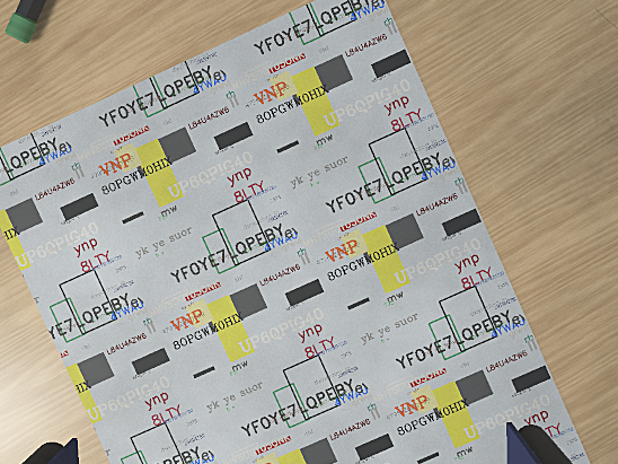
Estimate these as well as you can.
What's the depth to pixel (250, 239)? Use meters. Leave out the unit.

0.298

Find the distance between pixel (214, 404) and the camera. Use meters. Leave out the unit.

0.303

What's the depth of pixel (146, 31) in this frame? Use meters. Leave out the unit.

0.298

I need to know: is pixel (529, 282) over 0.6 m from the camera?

No

